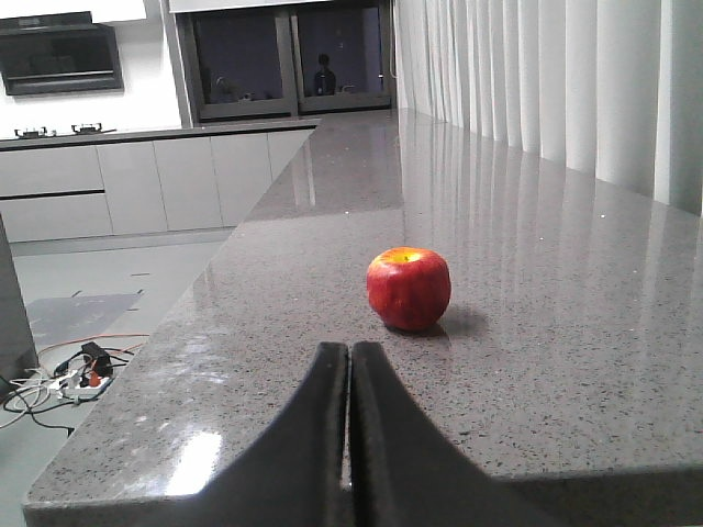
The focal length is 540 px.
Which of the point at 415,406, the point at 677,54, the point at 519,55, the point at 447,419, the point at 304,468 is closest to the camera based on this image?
the point at 304,468

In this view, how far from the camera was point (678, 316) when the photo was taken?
0.45 m

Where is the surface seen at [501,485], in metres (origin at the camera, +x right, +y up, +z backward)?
(0.080, -0.127, -0.289)

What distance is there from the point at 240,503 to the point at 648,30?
1.01 metres

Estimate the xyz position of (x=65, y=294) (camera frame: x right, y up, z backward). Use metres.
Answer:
(-1.670, -0.285, -3.218)

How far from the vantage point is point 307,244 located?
75.5 centimetres

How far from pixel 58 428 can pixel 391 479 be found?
84.90 inches

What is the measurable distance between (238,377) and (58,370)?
7.288 ft

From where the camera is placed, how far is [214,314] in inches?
21.17

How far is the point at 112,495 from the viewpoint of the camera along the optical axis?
297 mm

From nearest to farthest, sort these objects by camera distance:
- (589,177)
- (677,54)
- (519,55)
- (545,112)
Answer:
1. (677,54)
2. (589,177)
3. (545,112)
4. (519,55)

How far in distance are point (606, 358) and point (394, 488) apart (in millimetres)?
376

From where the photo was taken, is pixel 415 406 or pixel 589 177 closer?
pixel 415 406

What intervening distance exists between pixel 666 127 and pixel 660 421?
2.088 feet

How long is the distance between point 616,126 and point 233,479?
1.03 meters

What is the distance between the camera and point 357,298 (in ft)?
1.79

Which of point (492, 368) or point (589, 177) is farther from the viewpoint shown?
point (589, 177)

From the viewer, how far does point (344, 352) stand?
11.6 cm

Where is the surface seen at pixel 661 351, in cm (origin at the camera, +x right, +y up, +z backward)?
(22.7, -7.7, -39.8)

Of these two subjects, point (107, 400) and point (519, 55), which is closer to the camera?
point (107, 400)

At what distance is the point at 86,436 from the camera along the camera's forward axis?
13.95 inches

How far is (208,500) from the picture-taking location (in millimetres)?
66

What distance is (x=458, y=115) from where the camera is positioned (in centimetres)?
231.2
